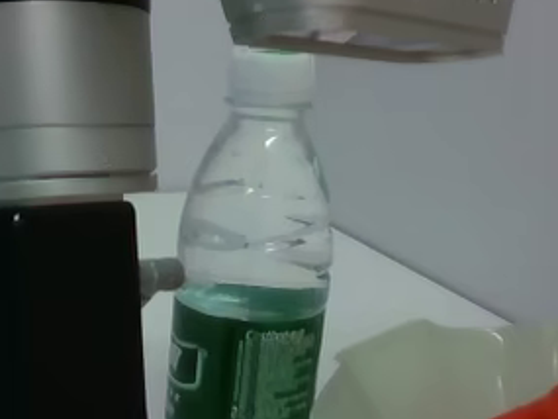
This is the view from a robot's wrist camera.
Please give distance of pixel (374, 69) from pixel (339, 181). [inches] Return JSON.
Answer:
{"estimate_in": 3.6}
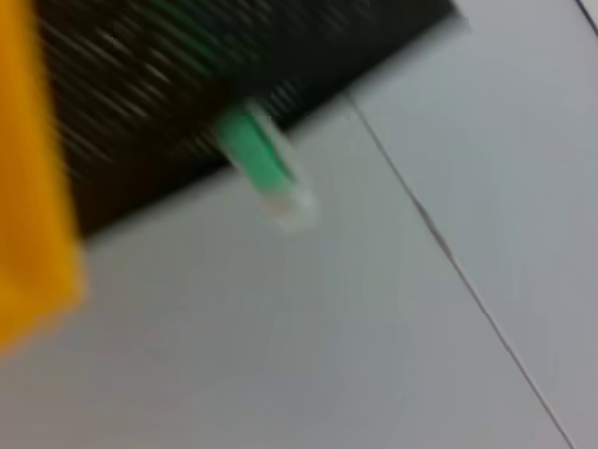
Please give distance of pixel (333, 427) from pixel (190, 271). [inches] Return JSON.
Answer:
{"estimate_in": 4.6}
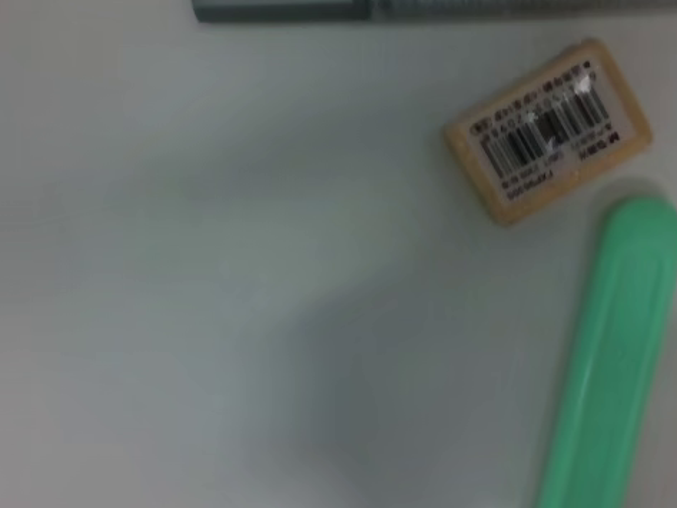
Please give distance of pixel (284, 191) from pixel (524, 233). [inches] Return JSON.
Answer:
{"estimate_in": 1.9}
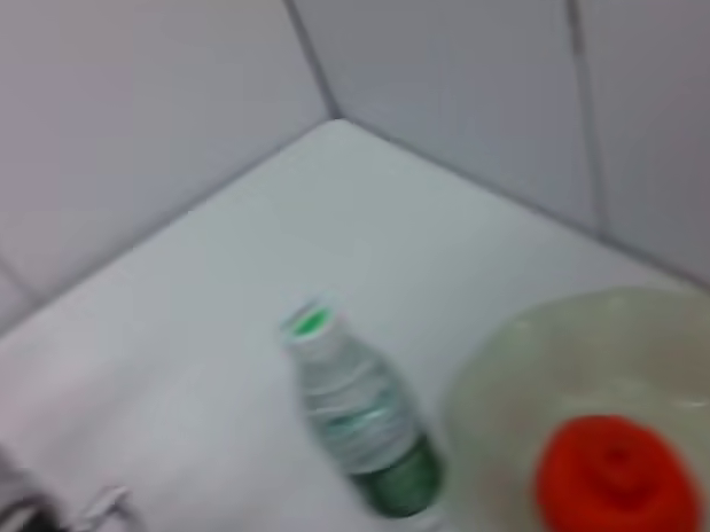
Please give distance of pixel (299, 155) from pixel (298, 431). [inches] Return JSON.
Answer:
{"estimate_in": 14.8}
